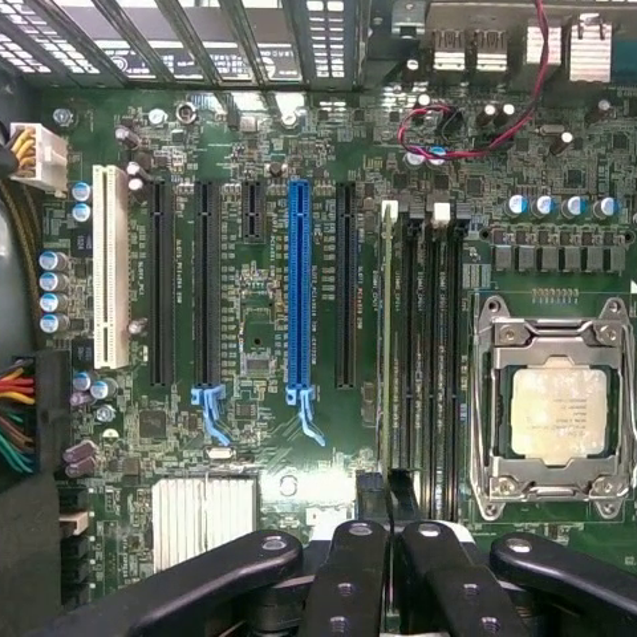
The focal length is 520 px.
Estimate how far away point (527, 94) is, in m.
0.23
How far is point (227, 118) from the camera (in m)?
0.23
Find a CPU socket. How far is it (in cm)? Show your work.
Location: (555, 437)
Opposite edges: (555, 319), (555, 499)
Size in the image = 499 - 319 = 180 px
Real size ≈ 8.2 cm
Distance = focal length * real size / size in the image = 520 * 8.2 / 180 = 23.7 cm
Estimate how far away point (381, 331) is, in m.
0.24
